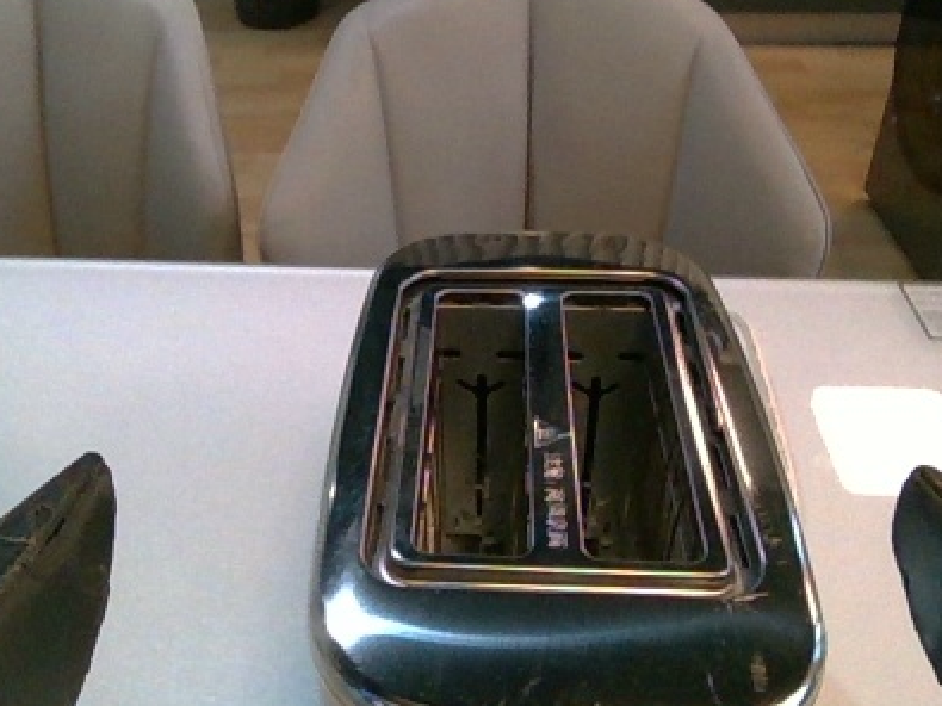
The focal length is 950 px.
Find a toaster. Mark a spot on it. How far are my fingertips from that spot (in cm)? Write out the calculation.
Where the fingertips would meet: at (498, 492), depth: about 10.0 cm
Toaster: at (564, 616), depth: about 26.9 cm
Forward = object depth - fingertip depth = 26.9 - 10.0 = 16.9 cm
Right of the fingertips: about 3.2 cm
Down from the fingertips: about 7.3 cm
Total distance = sqrt(forward^2 + right^2 + down^2) = sqrt(16.9^2 + 3.2^2 + 7.3^2) = 18.7 cm
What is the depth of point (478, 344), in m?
0.423
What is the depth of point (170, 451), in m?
0.607
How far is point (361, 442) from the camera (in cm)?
33.2
